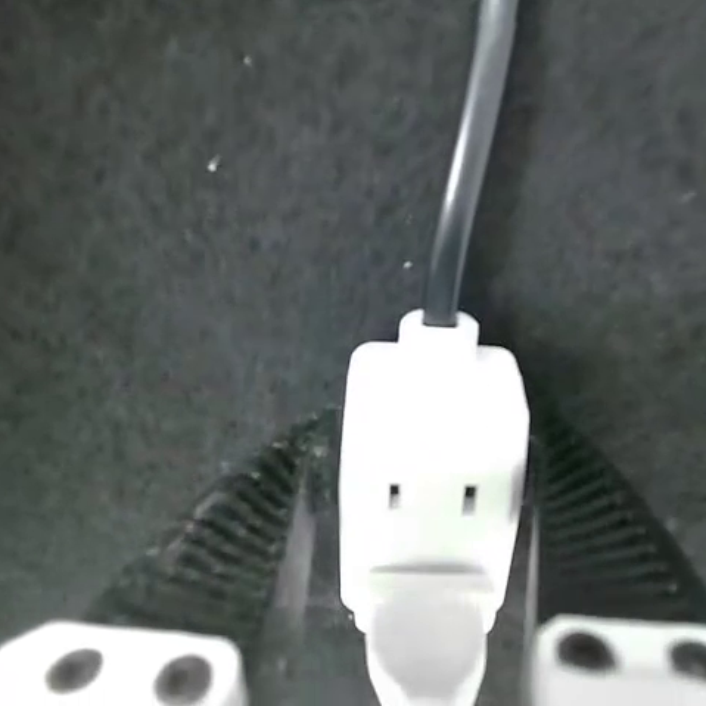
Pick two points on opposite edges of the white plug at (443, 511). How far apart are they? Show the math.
Actual size ≈ 2.9 cm
Endpoints: (339, 504), (518, 516)
Size in the image = √((518 - 339)² + (516 - 504)²) = 179 px
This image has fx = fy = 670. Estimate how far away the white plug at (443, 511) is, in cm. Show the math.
Distance from the camera = focal length × actual size / size in the image = 670 × 2.9 / 179 = 10.9 cm
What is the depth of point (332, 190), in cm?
10.4
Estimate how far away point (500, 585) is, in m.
0.112
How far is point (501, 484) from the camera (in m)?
0.105
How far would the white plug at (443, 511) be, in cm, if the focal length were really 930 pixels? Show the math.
Distance from the camera = focal length × actual size / size in the image = 930 × 2.9 / 179 = 15.1 cm
